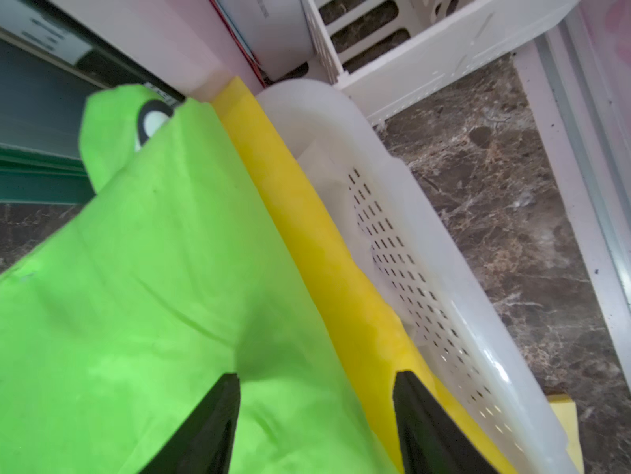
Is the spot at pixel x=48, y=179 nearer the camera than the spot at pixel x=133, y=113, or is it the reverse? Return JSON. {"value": "spot at pixel x=133, y=113"}
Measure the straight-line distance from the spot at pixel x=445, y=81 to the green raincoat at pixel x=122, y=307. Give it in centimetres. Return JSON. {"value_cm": 24.1}
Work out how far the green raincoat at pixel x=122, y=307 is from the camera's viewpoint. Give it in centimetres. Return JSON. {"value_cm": 9.9}
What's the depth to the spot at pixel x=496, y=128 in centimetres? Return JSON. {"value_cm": 20.9}
